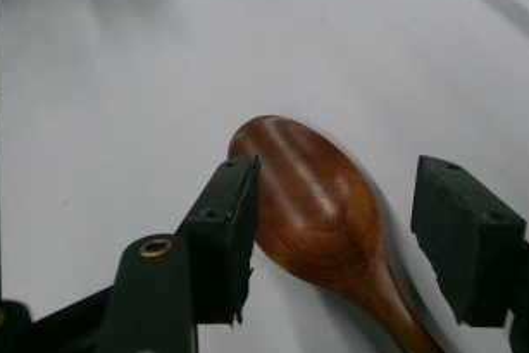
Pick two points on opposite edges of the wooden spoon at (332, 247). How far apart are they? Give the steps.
Actual span ≈ 3.3 cm
Edge pixels: (284, 270), (382, 225)
Span in the image = √((382 - 284)² + (270 - 225)²) = 108 px
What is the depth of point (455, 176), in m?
0.083
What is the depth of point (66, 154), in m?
0.175
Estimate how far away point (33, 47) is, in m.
0.221
